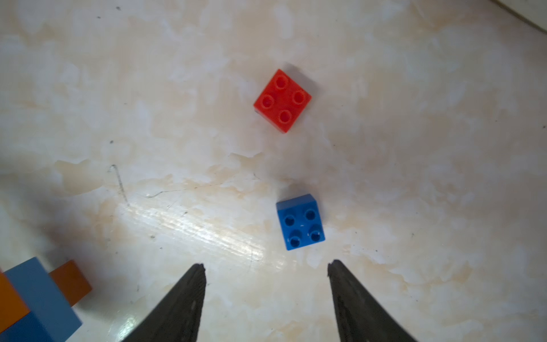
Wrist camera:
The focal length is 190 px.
[request] What's the actual width across the red brick at x=283, y=100?
[reply] roughly 1.3 in
[request] Give the depth of the blue brick at x=300, y=222 relative to the camera.
[reply] Roughly 5.9 in from the viewpoint.
[request] Straight-line distance, the blue brick at x=300, y=222 to the red brick at x=283, y=100?
[reply] Somewhere around 3.5 in.
